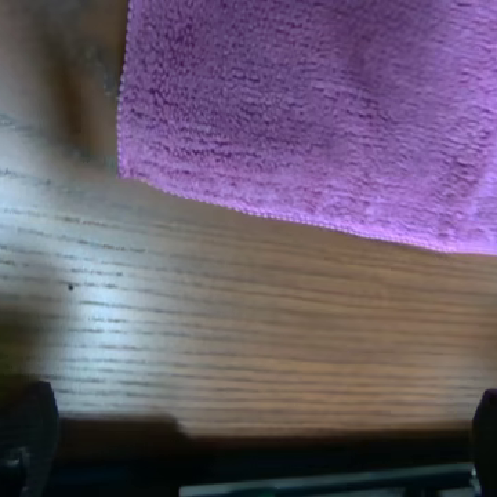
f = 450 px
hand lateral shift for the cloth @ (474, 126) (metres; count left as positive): -0.085
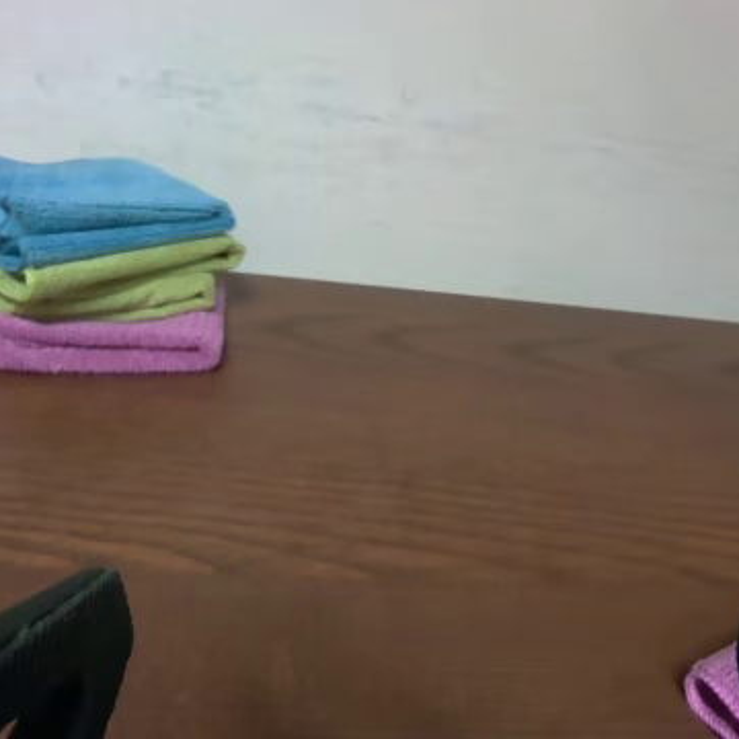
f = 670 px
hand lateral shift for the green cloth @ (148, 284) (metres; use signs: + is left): 0.194
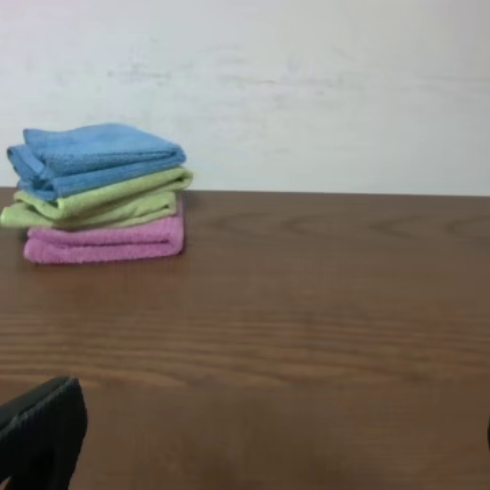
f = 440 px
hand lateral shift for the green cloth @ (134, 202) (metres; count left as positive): 0.160
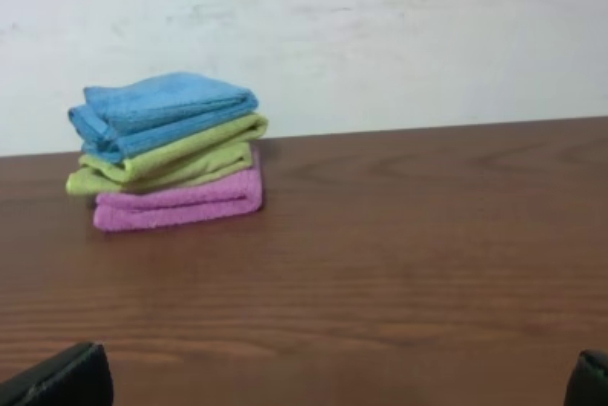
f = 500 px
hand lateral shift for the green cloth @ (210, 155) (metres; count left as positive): 0.121
